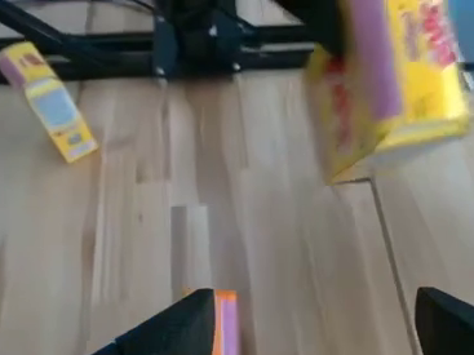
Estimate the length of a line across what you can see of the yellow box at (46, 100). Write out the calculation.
Physical size: about 4.1 cm
Edges: (34, 110), (65, 87)
Size in pixels = sqrt((65 - 34)^2 + (110 - 87)^2) = 39 px
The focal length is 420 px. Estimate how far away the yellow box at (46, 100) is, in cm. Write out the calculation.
Depth = focal length * physical size / size in pixels = 420 * 4.1 / 39 = 44.2 cm
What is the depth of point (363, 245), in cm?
50.6
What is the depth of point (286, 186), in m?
0.537
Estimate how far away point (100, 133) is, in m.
0.559
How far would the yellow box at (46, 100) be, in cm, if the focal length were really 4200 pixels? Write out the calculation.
Depth = focal length * physical size / size in pixels = 4200 * 4.1 / 39 = 441.5 cm
